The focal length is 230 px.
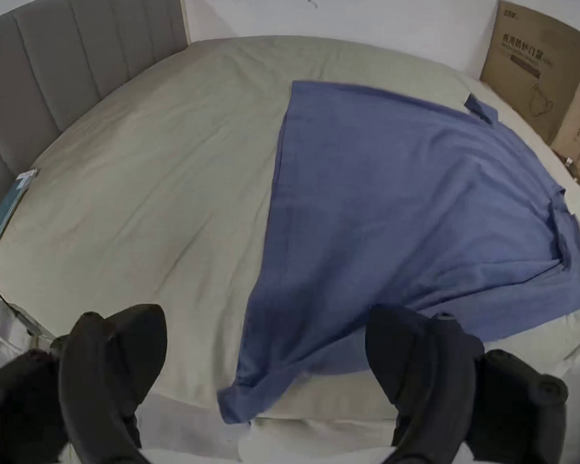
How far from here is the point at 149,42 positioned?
510mm

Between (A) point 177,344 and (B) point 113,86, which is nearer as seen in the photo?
(A) point 177,344

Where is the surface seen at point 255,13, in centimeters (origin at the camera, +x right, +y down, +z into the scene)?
(-12.2, -95.0, 69.5)

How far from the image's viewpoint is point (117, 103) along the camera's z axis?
1.252ft

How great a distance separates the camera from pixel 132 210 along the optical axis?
21.4cm

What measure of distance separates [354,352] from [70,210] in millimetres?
351

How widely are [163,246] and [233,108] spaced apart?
26.3cm

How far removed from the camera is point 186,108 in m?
0.34

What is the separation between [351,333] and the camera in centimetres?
16.3

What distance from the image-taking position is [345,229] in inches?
8.42

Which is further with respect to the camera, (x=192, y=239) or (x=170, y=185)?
(x=170, y=185)

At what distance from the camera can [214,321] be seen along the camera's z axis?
0.531ft

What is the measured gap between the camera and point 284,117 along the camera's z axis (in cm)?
32.2

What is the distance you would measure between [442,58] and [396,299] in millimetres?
1247

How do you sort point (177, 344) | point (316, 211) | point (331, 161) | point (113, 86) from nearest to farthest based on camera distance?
point (177, 344) → point (316, 211) → point (331, 161) → point (113, 86)

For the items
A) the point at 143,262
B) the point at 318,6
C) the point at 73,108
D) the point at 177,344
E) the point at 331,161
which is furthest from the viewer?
the point at 318,6

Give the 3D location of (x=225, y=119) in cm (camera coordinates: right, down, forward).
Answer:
(-9.6, -17.2, 31.6)

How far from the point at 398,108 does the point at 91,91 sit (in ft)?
2.43

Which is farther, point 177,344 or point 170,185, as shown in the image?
point 170,185

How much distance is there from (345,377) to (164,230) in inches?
7.93

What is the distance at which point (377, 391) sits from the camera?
13.8 cm

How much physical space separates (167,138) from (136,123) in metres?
0.11

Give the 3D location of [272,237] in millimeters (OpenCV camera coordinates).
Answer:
(-15, 5, 206)
